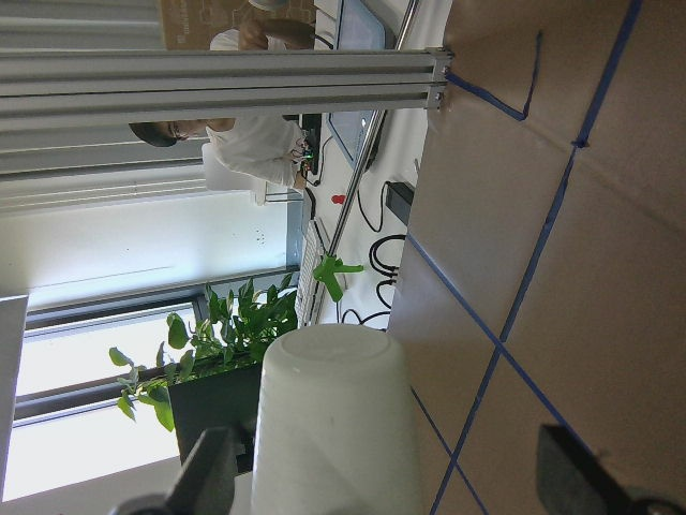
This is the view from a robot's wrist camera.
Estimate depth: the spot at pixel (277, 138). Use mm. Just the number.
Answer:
1573
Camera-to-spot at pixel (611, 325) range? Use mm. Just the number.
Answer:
433
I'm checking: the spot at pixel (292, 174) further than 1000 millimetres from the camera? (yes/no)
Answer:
Yes.
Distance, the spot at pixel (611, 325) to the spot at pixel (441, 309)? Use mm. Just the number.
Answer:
280
